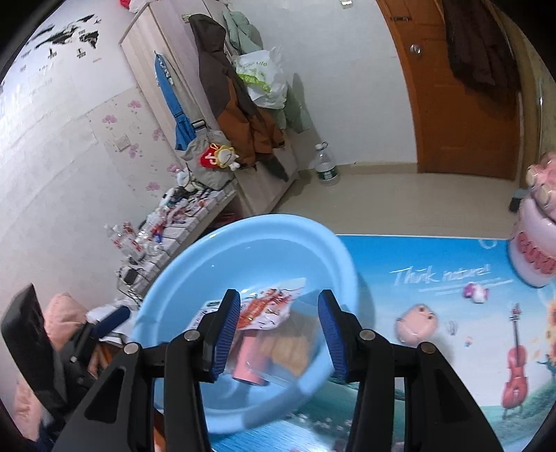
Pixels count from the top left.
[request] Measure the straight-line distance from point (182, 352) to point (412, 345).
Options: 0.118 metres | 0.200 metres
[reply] 0.200 metres
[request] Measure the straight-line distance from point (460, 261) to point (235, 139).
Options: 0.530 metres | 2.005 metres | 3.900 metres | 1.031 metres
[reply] 1.031 metres
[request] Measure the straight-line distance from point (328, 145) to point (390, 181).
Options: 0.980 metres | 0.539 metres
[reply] 0.539 metres
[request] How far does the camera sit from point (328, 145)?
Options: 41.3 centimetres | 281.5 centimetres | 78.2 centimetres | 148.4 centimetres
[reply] 148.4 centimetres
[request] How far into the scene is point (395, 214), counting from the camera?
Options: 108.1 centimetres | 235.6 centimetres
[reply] 108.1 centimetres
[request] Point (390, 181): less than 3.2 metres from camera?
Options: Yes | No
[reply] Yes
